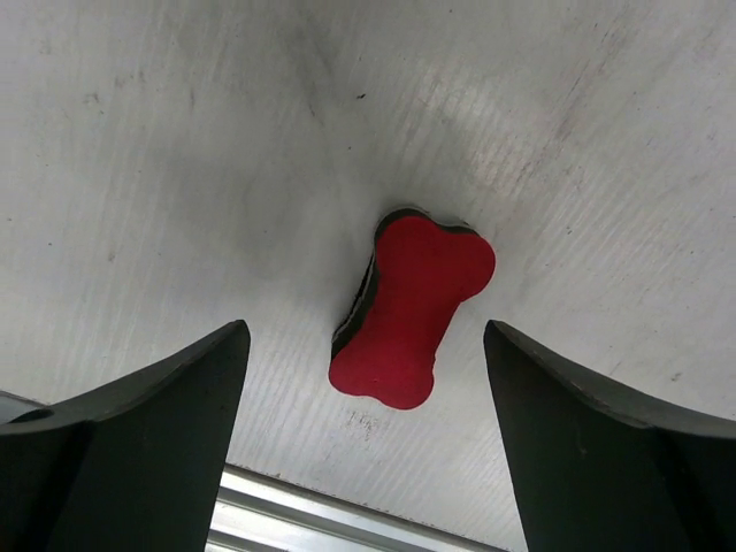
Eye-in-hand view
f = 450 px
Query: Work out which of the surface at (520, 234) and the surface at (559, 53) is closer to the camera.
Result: The surface at (559, 53).
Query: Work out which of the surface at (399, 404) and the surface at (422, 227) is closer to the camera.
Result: The surface at (422, 227).
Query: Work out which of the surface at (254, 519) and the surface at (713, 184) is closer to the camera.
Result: The surface at (713, 184).
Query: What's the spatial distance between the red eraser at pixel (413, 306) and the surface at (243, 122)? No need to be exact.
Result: 8 centimetres.
